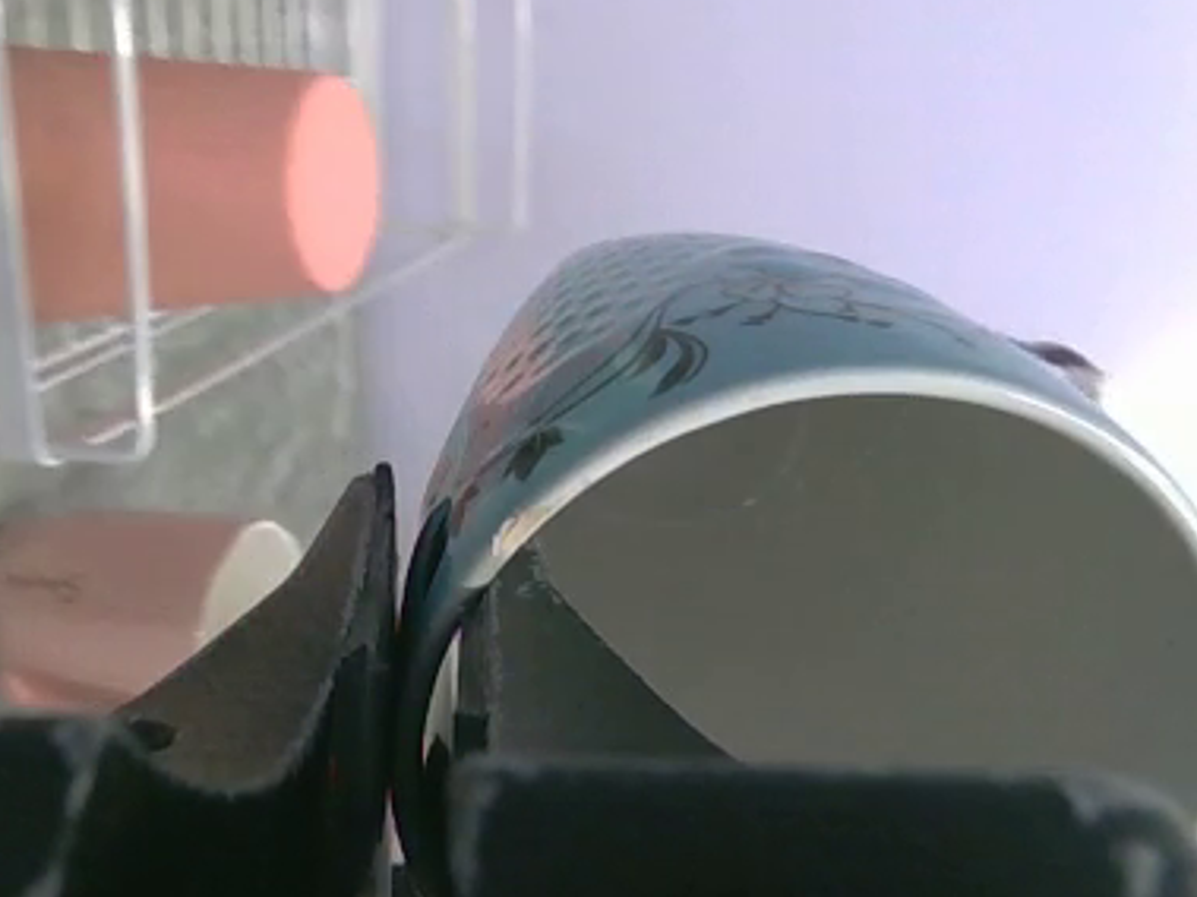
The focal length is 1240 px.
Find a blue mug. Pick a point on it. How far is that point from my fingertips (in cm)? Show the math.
Where the fingertips would meet: at (448, 509), depth ≈ 14.9 cm
Blue mug: at (863, 525), depth ≈ 17.9 cm
Ahead = object depth − fingertip depth = 17.9 − 14.9 = 3.0 cm
Right of the fingertips ≈ 5.9 cm
Down from the fingertips ≈ 0.6 cm
Distance = √(ahead² + right² + down²) = √(3.0² + 5.9² + 0.6²) = 6.6 cm
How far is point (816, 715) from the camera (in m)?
0.169
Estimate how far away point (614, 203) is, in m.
0.836
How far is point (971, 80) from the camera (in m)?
0.760
